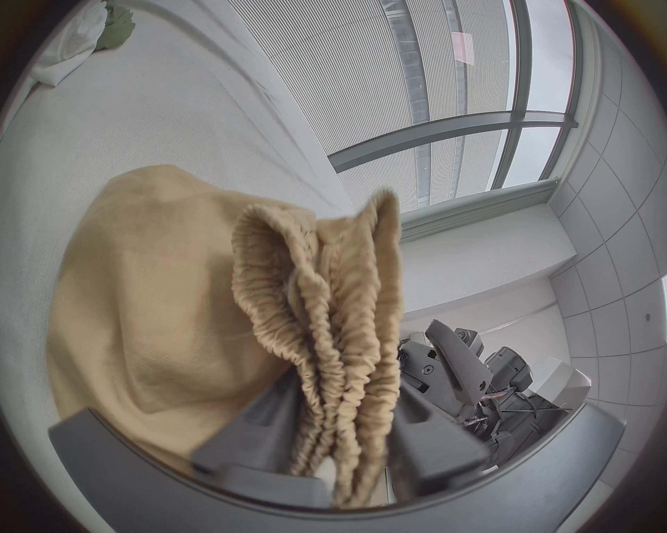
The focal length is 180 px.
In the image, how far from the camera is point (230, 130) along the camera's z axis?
0.738 feet

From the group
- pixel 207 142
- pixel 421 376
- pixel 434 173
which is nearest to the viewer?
pixel 421 376

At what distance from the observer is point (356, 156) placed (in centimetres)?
110.4

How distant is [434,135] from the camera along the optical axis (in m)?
0.928

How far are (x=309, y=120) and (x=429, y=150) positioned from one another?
85.6 centimetres

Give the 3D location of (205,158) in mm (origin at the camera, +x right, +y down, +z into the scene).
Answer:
(-163, -139, 178)

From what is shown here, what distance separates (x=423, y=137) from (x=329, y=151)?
2.137ft

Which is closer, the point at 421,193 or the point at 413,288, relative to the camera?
the point at 421,193

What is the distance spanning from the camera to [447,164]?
1.161m

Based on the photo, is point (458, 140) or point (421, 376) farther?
point (458, 140)

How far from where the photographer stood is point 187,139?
5.92 inches

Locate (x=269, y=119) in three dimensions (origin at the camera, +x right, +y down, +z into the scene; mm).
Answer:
(-161, -372, 358)

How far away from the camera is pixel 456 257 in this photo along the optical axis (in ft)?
5.473

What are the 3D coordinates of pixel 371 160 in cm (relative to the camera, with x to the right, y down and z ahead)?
(26.9, -73.7, 111.3)

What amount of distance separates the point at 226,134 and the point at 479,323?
2.818 m

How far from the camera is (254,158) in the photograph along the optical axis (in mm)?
279

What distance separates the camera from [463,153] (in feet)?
3.462

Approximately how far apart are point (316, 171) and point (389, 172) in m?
0.833

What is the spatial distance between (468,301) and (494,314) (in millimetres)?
433

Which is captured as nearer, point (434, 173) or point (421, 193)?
point (434, 173)

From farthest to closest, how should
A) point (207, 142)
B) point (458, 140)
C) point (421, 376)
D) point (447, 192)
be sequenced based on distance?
1. point (447, 192)
2. point (458, 140)
3. point (207, 142)
4. point (421, 376)

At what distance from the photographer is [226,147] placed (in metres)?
0.215

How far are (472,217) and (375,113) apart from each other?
1.445 metres
